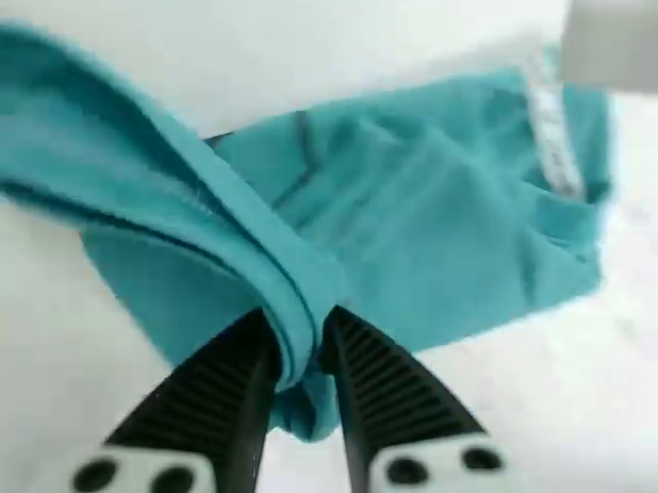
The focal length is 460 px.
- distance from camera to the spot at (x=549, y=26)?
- approx. 18.8 cm
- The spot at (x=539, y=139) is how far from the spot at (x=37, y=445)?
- approx. 28.8 cm
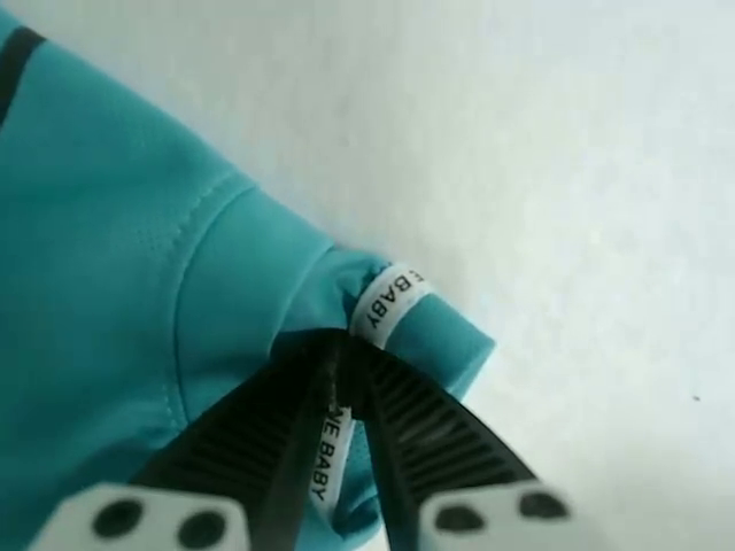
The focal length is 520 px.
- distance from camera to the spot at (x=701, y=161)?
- approx. 12.1 cm
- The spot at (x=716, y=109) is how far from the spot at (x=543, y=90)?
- approx. 4.2 cm
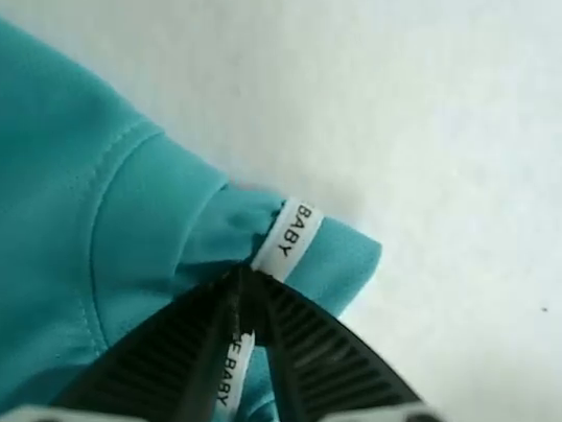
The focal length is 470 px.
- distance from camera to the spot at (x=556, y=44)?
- approx. 13.4 cm
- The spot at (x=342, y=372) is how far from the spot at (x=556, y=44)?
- approx. 11.0 cm
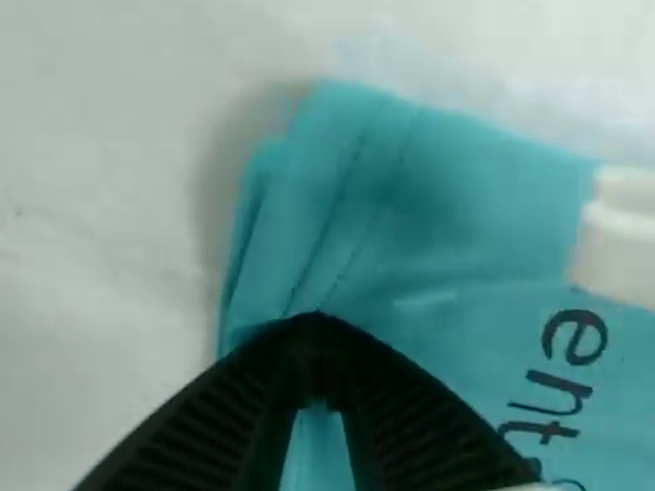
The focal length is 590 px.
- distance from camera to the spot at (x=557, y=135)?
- approx. 10.3 cm
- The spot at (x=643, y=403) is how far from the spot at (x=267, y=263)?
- approx. 8.4 cm
